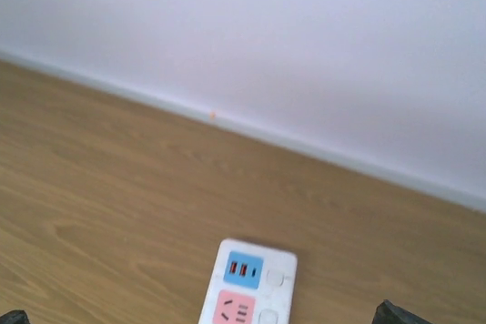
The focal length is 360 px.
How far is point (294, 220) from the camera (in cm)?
41.5
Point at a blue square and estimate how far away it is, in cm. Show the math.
Pixel: (244, 268)
Opposite edges: (226, 266), (260, 274)
Size in pixels = √((260 - 226)² + (274 - 266)²) = 35 px
Real size ≈ 3.4 cm
Distance from the camera = focal length · real size / size in pixels = 360 · 3.4 / 35 = 35.0 cm
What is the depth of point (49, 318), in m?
0.355
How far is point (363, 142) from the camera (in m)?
0.448
